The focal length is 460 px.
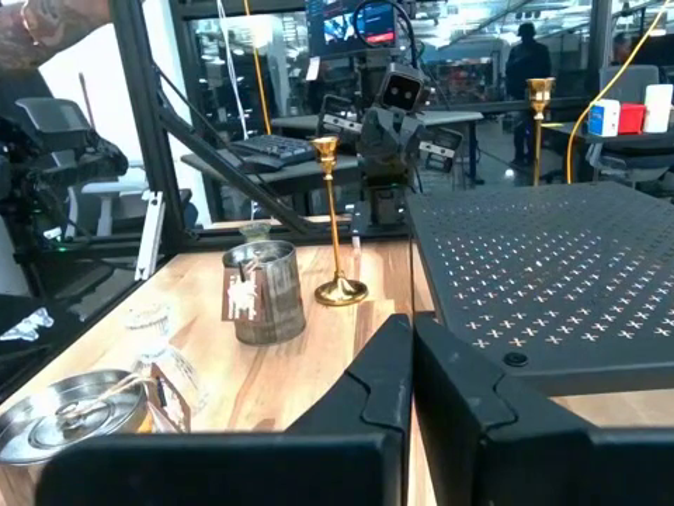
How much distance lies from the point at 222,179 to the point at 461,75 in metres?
2.848

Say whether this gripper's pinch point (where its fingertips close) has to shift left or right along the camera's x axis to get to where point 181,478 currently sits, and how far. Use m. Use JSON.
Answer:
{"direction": "left", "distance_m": 0.031}

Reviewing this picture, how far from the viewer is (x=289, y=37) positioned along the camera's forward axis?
3349mm

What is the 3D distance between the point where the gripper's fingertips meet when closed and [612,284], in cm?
17.9

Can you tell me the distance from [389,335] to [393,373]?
1.7cm

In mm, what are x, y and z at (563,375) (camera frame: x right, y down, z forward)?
(88, 48, 169)

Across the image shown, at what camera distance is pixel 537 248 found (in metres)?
0.295

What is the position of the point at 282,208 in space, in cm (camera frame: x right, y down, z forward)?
(-8.9, -7.5, 78.3)

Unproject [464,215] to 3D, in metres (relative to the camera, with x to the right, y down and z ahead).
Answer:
(0.110, -0.032, 0.384)

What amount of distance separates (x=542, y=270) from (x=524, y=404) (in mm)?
220

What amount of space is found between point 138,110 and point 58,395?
55.3cm

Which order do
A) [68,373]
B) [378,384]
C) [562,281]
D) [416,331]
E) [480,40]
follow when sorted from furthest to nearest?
[480,40] → [68,373] → [562,281] → [416,331] → [378,384]

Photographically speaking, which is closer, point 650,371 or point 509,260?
point 650,371

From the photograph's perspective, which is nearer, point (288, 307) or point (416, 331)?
point (416, 331)

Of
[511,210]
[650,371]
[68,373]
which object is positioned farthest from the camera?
[68,373]

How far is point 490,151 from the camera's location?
398.5 centimetres

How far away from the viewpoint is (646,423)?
0.327 m

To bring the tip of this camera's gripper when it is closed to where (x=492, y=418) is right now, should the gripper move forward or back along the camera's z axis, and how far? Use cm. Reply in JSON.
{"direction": "back", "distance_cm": 4.9}

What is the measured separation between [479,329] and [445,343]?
128 mm

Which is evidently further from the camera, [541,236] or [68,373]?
[68,373]

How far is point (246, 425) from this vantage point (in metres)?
0.367

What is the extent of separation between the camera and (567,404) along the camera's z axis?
35.9cm

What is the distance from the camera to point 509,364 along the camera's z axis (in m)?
0.177

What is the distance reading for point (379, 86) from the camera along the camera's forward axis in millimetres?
606

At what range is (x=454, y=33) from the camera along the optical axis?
312.3cm

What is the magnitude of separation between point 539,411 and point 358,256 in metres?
0.643

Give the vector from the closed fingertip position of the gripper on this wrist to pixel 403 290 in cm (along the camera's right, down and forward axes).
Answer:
(6.6, 2.8, 46.5)
